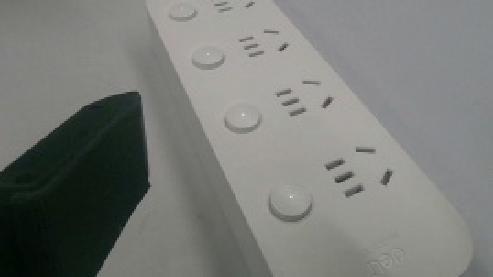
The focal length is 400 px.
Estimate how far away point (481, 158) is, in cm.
19.5
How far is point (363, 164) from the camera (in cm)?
15.1
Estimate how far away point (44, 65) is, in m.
0.229
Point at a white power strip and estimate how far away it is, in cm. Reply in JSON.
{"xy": [352, 233], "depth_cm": 13.1}
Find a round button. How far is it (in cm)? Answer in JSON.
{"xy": [290, 200], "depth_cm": 13.6}
